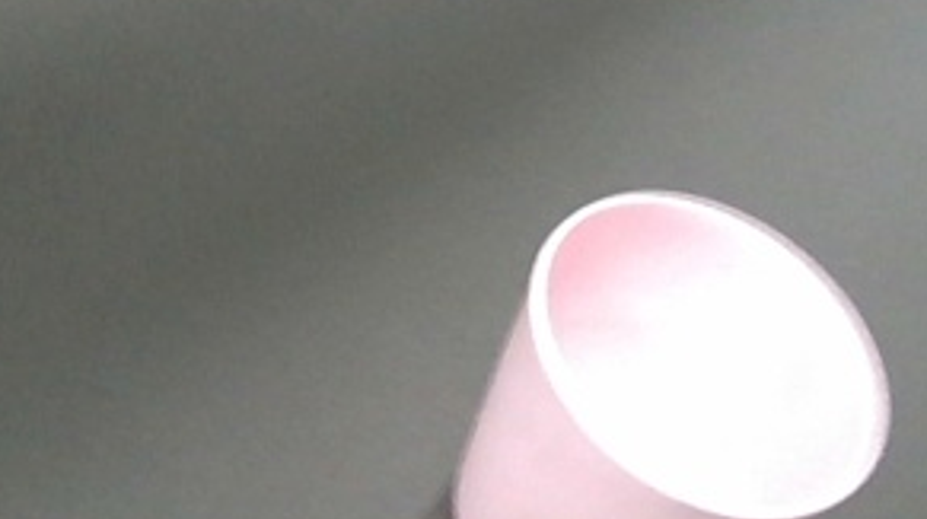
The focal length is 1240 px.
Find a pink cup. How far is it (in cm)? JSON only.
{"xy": [686, 399], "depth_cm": 28.3}
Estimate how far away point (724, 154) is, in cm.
41.6
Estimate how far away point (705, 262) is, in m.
0.268
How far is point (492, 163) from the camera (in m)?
0.378
